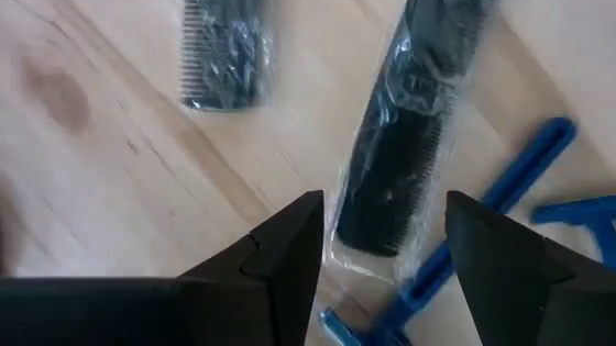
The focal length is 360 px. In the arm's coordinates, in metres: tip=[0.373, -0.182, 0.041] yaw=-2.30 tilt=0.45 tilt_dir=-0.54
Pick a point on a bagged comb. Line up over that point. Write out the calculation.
Bagged comb: at (387, 198)
Going straight down, the gripper lands at: (387, 209)
Offset right in the image: about 0.000 m
Offset up in the image: about 0.004 m
Image right, in the arm's axes = (cos(yaw), sin(yaw)) = (cos(-2.30), sin(-2.30)) = (-0.666, -0.746)
Image up, in the arm's axes = (-sin(yaw), cos(yaw)) = (0.746, -0.666)
Move = offset right * image right + offset up * image up = 0.000 * (-0.666, -0.746) + 0.004 * (0.746, -0.666) = (0.003, -0.003) m
New position = tip + move = (0.373, -0.182) + (0.003, -0.003) = (0.376, -0.185) m
Distance to move = sqrt(0.003^2 + (-0.003)^2) = 0.004 m
Lined up already (within 0.02 m)? 0.004 < 0.02, so yes
